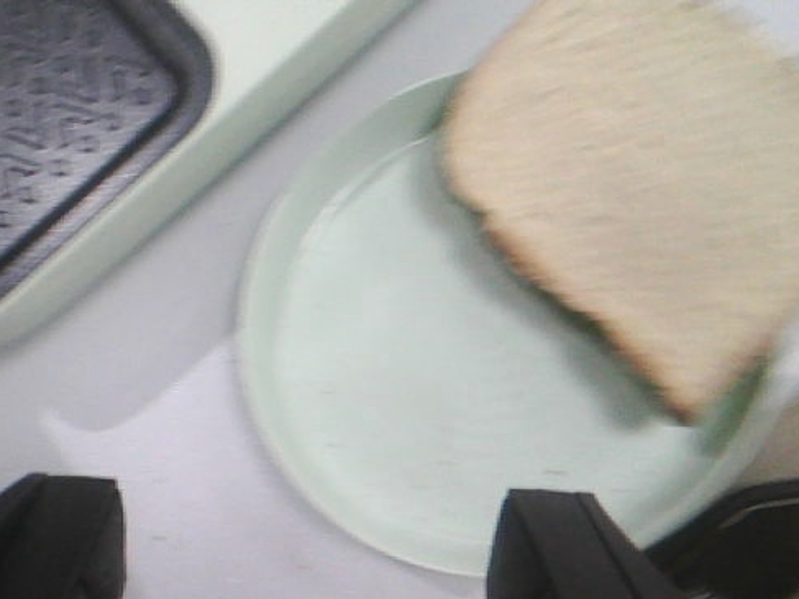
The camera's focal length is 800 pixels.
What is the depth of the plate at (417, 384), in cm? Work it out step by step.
Real span: about 17.5 cm
Edge pixels: (284, 196), (648, 540)
Apparent span = sqrt((648 - 284)^2 + (540 - 196)^2) = 501 px
Distance from the camera = focal length * real span / apparent span = 800 * 17.5 / 501 = 27.9 cm
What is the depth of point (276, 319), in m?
0.307
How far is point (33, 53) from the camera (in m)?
0.302
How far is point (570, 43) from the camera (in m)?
0.284
